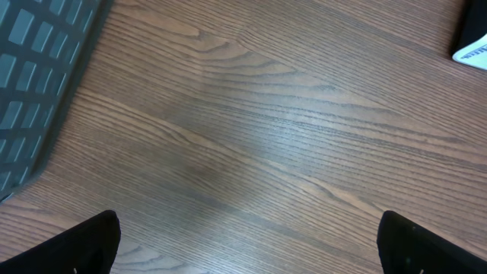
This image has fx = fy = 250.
Q1. Tell me how much farther the gripper must advance to line up with the scanner at (471, 46). [cm] Reply in plain English.
A1. 23.2 cm forward.

Q2. How far do I need to slide sideways to line up with the scanner at (471, 46) in cm? Reply in plain English.
A2. About 26.4 cm to the right, I think.

Q3. In this wrist-cam shot, should you move up or down to point straight at the scanner at (471, 46)? Reply in plain English.
A3. Shift up, then it points at the scanner at (471, 46).

